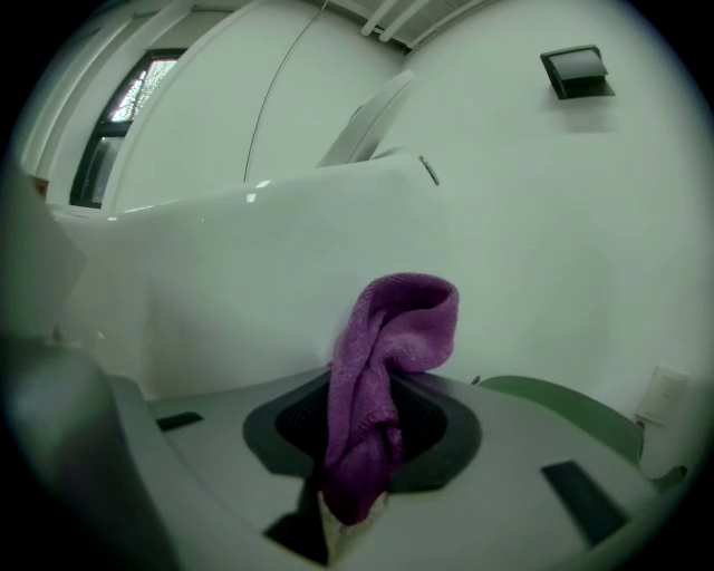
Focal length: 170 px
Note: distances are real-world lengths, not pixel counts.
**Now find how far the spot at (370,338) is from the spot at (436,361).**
0.04 m

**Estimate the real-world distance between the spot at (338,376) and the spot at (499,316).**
0.39 m

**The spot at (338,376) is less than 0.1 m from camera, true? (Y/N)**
Y

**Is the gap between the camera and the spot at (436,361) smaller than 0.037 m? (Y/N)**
N

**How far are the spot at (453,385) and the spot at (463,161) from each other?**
0.63 m

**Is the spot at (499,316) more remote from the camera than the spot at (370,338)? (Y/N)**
Y

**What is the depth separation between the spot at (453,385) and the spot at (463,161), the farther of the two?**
0.35 m

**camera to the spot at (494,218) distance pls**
0.34 m

